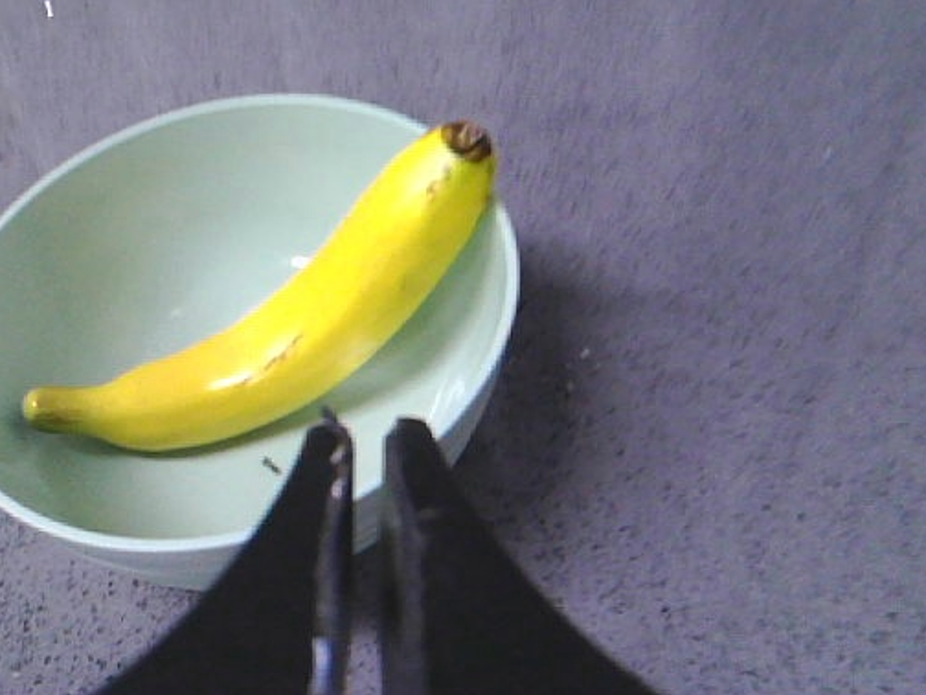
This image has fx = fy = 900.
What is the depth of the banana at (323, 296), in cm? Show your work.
Actual size ≈ 16.7 cm
Endpoints: (105, 439), (493, 185)
Apparent size = √((493 − 105)² + (439 − 185)²) = 464 px
Depth = focal length × actual size ÷ apparent size = 900 × 16.7 ÷ 464 = 32.4 cm
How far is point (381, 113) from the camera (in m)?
0.346
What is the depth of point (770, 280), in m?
0.387
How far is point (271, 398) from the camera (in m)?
0.331
